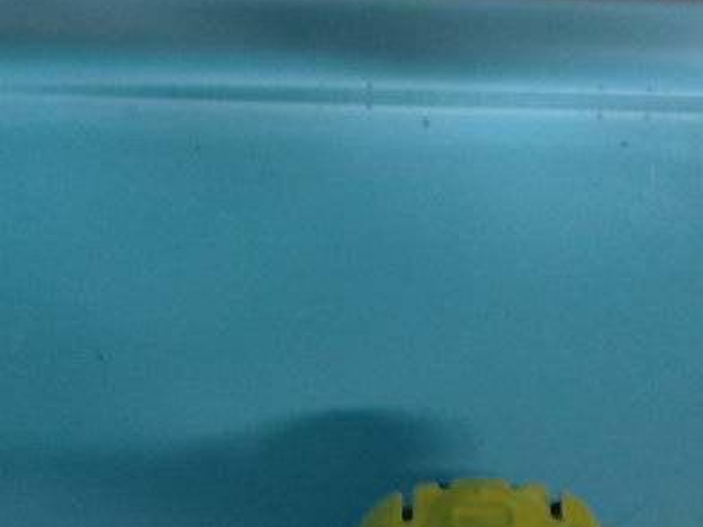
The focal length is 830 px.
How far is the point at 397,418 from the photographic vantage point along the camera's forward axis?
0.554 feet

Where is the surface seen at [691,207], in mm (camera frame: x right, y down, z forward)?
(66, -11, 158)

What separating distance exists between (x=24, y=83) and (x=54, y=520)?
89 mm

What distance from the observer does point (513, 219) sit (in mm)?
160

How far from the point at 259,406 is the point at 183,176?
48 millimetres

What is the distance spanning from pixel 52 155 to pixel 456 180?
0.249 feet

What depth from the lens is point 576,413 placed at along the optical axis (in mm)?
168

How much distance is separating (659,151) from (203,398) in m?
0.102

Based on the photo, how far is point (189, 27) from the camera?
6.04 inches

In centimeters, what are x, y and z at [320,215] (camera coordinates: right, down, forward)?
(-0.6, -0.9, 16.1)

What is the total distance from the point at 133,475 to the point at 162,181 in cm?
6.1

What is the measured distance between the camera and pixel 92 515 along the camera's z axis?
17.5 centimetres

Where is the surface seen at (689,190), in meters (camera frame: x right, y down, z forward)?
(0.066, -0.014, 0.158)

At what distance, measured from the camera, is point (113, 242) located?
163mm

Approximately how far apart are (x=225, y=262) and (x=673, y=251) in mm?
88

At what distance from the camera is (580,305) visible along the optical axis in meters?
0.163

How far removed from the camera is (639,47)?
0.152m

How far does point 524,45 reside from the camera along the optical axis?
15.2cm
